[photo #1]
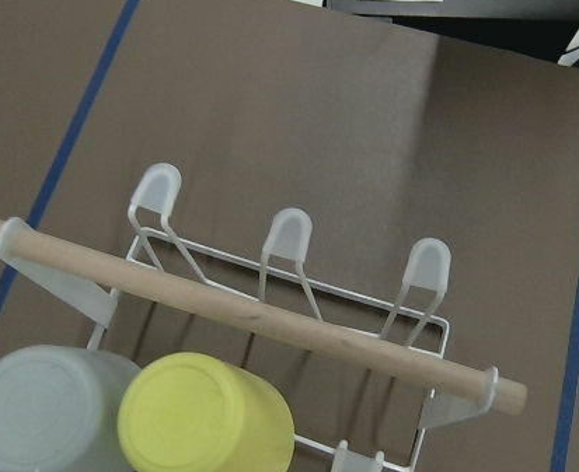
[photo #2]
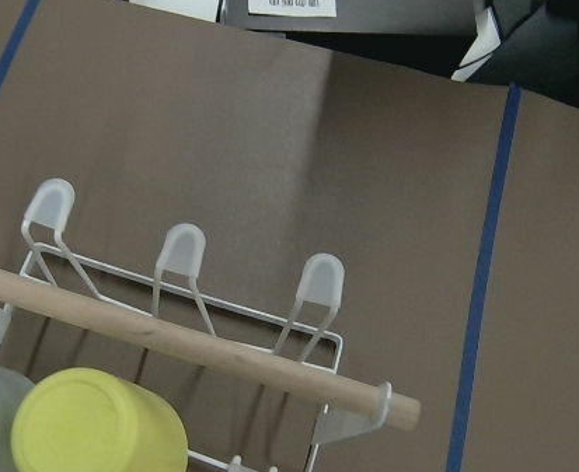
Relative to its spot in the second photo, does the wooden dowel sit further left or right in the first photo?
Right.
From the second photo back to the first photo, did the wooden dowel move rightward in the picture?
Yes.
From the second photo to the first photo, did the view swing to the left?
Yes.
